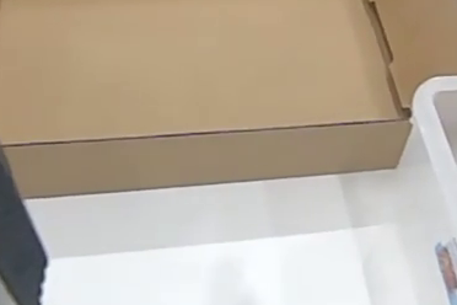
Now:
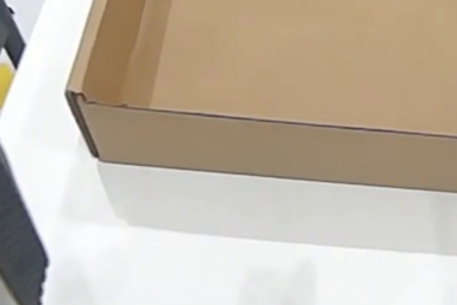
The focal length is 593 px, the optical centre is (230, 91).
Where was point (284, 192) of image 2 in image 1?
[127, 204]
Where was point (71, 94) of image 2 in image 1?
out of view
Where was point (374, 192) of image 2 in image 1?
[211, 190]
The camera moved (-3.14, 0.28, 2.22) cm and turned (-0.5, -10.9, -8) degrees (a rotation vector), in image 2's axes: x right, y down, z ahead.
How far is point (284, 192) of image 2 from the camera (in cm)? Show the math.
Match in image 1: (127, 204)
Lens distortion: small
Without the rotation = (127, 204) rotated by (0.5, 10.9, 8) degrees = (227, 189)
Parallax in x = 227 - 284 = -57 px
Pixels from centre = 227 - 230 = -3 px
Depth = (focal length · move right - pixels from centre · move ahead) / parallax = (593 · (-3.14) - (-3) · 2.22) / (-57) = (-1862.02 - (-6.66)) / (-57) = -1855.36 / (-57) = 32.6 cm
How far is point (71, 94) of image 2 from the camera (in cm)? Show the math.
Match in image 1: out of view, so can't triangulate
Depth by eye ≈ 26.9 cm
